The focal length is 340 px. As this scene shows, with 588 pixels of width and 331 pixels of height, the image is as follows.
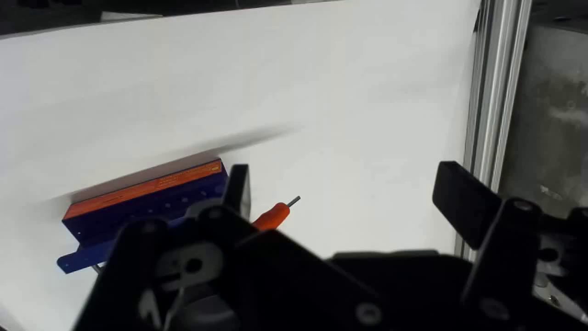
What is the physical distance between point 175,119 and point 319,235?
12.14 inches

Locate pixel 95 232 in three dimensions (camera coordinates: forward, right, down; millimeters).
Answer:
(429, -255, 84)

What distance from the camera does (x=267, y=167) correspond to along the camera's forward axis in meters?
0.51

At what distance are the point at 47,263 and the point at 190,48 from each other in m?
0.35

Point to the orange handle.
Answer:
(274, 216)

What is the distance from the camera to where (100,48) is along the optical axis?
369mm

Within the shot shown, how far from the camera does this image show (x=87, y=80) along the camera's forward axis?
14.96 inches

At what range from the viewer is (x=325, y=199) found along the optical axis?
561 mm

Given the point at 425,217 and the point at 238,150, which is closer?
the point at 238,150

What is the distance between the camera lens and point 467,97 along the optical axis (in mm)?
549

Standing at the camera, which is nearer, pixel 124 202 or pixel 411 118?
pixel 124 202

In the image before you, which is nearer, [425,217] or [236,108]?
[236,108]

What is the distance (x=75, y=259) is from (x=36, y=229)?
98mm

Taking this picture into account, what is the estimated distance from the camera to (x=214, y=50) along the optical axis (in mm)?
404

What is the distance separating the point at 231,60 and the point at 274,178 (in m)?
0.19

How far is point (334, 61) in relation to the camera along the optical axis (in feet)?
1.49

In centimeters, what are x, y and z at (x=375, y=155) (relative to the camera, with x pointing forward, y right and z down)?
(55.4, 13.0, -2.0)

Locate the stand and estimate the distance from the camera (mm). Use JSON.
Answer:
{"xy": [142, 202], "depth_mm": 431}

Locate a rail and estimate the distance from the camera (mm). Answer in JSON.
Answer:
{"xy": [493, 92], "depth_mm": 532}

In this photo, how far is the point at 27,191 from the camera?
0.42 metres
